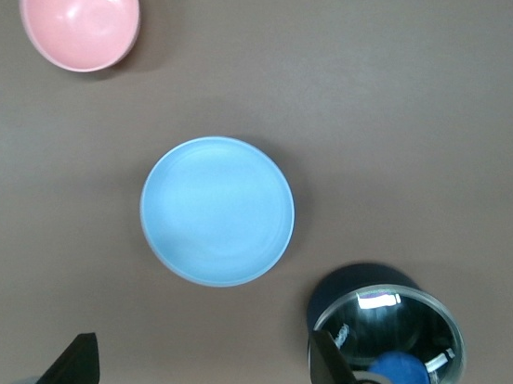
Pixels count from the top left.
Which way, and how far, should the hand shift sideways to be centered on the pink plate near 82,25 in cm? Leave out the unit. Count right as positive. -16.8
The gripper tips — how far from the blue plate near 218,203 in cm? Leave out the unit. 32.2
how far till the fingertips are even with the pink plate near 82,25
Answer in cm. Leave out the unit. 31.3
